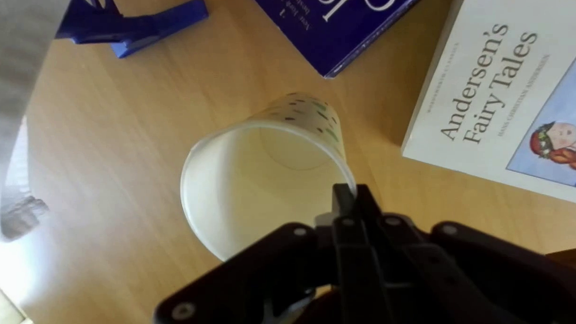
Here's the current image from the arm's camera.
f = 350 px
- How much more remote from the camera is the table near 128,134 than pixel 392,225? Report lengths in cm.
- 23.2 cm.
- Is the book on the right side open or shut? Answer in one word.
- Shut
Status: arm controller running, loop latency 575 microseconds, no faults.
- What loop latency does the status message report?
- 575 microseconds
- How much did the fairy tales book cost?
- I can't tell what the book cost from the photo.
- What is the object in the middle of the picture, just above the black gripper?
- It is a white cup with a spotted pattern on the outside.
- What distance is the cup near 265,181 from the camera at? Report lengths in cm.
- 23.1 cm.
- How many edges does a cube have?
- A cube has 12 edges.
- Need depth of pixel 63,314 from the camera. Report lengths in cm.
- 53.1 cm.
